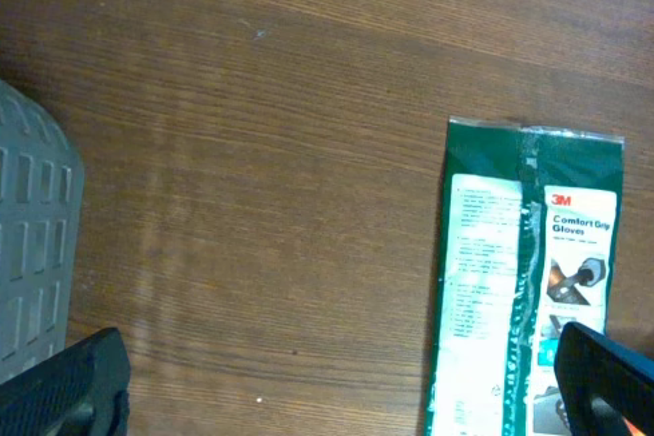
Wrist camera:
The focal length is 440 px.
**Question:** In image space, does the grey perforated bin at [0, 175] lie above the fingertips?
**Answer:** Yes.

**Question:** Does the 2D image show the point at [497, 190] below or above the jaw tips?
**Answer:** The point at [497, 190] appears above the jaw tips in the 2D image.

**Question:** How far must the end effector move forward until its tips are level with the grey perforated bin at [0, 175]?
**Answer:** Looks like 0.115 m.

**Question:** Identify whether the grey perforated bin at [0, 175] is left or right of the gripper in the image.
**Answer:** Confirmed: left.

